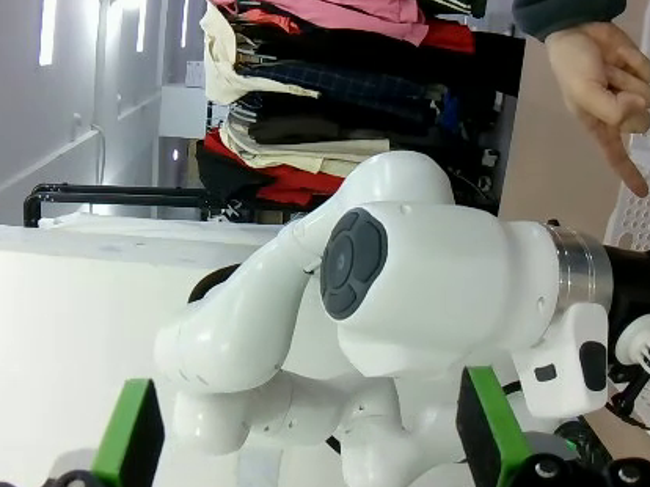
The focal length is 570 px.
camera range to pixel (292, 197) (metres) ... 2.08
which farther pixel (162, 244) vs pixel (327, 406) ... pixel (162, 244)
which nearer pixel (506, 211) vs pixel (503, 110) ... pixel (506, 211)
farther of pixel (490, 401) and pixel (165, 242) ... pixel (165, 242)
